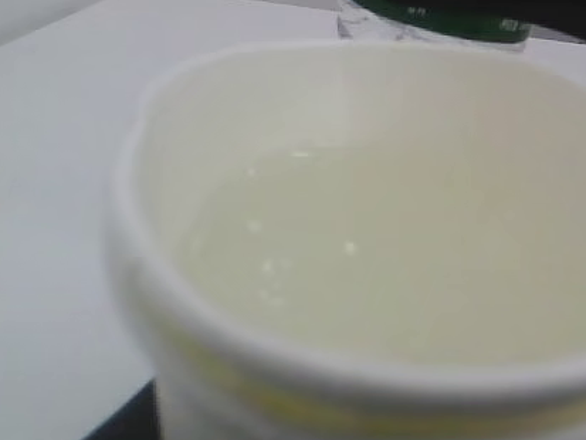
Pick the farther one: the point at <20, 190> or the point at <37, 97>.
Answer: the point at <37, 97>
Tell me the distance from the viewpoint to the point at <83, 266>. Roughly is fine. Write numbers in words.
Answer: twenty-eight centimetres
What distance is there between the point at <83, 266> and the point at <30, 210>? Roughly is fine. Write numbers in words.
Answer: five centimetres
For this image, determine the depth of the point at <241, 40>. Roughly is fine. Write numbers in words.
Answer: fifty-one centimetres
